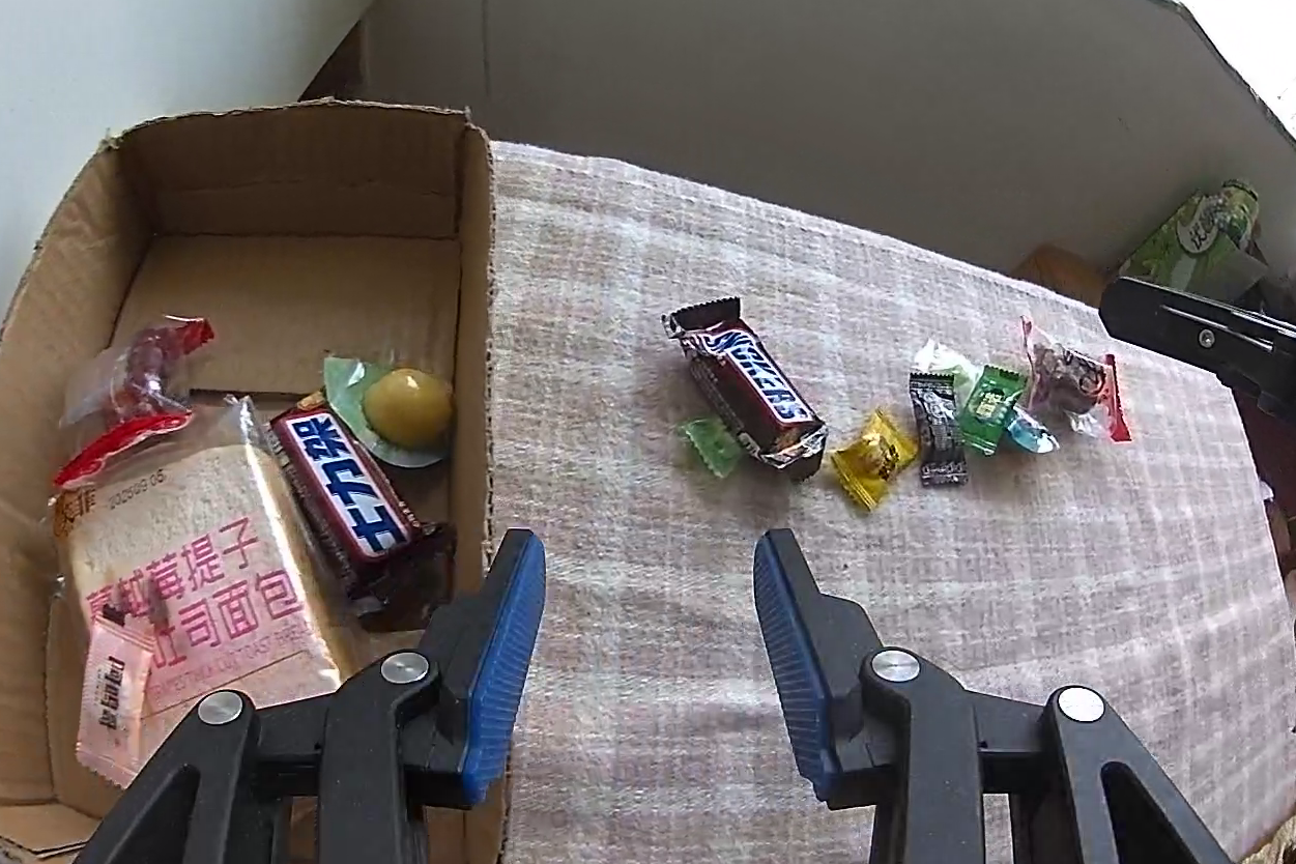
**I'm curious how wide the chocolate bar near (751, 393) is. Tell me briefly.**
3.0 cm, roughly.

**The chocolate bar near (751, 393) — how long is it? Tell me briefly.**
8.2 cm end to end.

**the yellow ball sweet or the chocolate bar near (751, 393) nearer to camera
Answer in a sentence.**
I'd say the yellow ball sweet.

